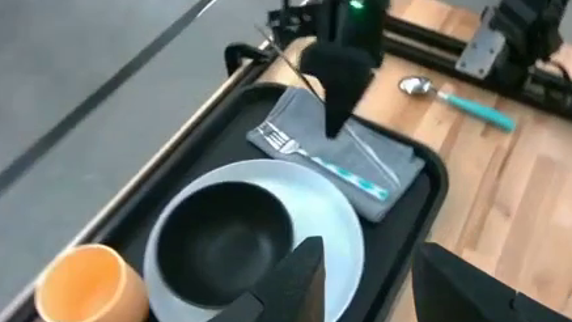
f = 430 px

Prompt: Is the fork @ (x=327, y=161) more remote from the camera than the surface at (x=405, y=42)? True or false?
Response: false

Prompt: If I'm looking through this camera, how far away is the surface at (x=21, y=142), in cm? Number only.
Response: 180.6

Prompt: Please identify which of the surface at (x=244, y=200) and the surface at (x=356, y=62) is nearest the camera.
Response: surface at (x=356, y=62)

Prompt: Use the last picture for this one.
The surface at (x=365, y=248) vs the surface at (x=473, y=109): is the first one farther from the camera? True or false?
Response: false

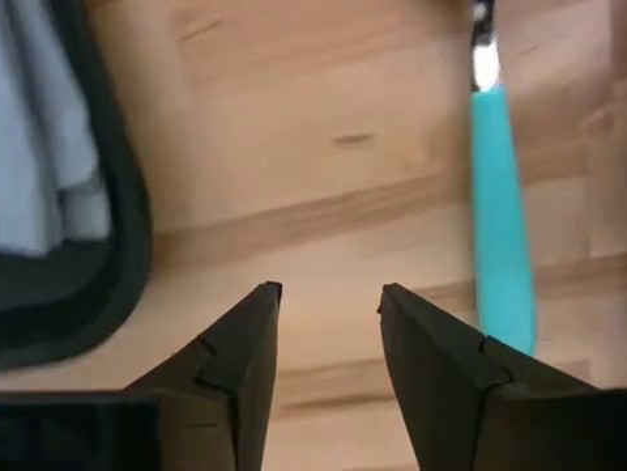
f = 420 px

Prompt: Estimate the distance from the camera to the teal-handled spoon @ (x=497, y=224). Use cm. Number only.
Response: 14.3

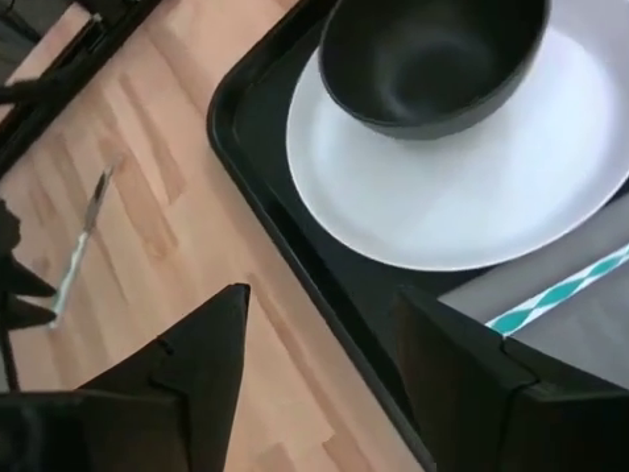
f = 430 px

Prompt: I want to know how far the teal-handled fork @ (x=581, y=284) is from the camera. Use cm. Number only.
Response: 27.4

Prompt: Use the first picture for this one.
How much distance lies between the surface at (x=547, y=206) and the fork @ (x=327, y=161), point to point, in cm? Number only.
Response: 30.7

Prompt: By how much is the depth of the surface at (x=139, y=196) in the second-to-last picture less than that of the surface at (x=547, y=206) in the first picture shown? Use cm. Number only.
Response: 39.3

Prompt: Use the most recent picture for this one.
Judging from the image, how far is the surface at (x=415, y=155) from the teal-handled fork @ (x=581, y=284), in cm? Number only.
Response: 14.9

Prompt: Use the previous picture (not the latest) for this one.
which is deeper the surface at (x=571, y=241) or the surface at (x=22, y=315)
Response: surface at (x=22, y=315)

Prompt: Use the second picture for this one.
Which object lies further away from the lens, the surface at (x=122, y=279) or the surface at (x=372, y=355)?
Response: surface at (x=372, y=355)

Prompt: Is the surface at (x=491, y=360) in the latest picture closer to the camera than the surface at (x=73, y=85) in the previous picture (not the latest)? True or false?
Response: true

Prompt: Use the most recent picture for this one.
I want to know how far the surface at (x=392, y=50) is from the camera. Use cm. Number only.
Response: 35.3

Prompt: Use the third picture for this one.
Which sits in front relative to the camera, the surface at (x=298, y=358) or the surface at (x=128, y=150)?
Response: surface at (x=298, y=358)

